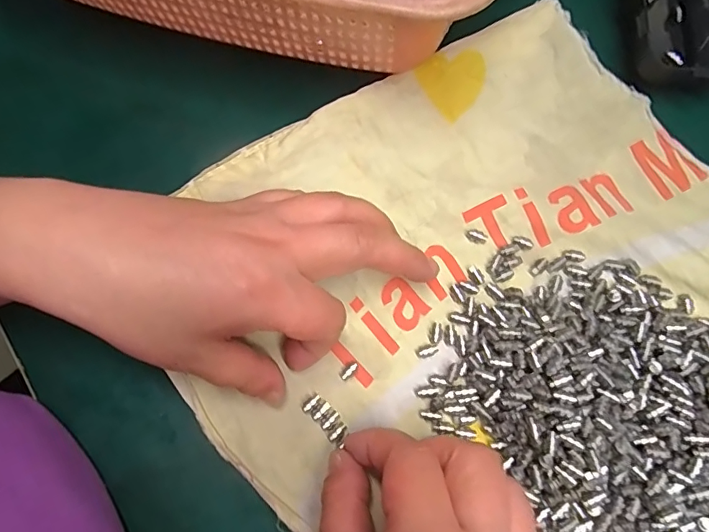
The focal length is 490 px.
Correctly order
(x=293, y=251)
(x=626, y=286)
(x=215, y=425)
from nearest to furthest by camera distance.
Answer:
(x=293, y=251) → (x=215, y=425) → (x=626, y=286)

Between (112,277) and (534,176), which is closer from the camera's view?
(112,277)

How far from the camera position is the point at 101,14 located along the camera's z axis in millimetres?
280

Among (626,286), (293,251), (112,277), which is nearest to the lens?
(112,277)

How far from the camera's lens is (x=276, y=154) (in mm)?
260

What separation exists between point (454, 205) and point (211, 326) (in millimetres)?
144

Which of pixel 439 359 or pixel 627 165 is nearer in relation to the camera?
pixel 439 359

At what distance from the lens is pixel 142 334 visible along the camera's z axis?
17.6cm

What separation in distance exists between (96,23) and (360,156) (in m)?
0.181

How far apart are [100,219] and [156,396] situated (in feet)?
0.324

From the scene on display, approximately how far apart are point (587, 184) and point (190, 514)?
0.259 meters

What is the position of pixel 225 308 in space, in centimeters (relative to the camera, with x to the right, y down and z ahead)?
(-4.7, 1.6, 17.5)

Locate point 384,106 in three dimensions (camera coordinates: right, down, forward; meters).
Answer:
(0.016, -0.087, 0.266)

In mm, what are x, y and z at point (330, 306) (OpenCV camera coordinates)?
(-10, 17, 201)

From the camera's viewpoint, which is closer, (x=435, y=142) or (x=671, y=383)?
(x=671, y=383)

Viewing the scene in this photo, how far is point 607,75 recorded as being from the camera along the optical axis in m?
0.287

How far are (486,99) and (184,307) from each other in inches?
7.96

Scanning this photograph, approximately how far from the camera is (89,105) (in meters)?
0.298

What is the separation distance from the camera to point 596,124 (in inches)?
10.95

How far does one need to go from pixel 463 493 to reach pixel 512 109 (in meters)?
0.203

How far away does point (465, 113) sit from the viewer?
27.4 centimetres

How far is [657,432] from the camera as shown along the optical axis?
228 millimetres

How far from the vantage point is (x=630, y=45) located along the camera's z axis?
0.926 feet
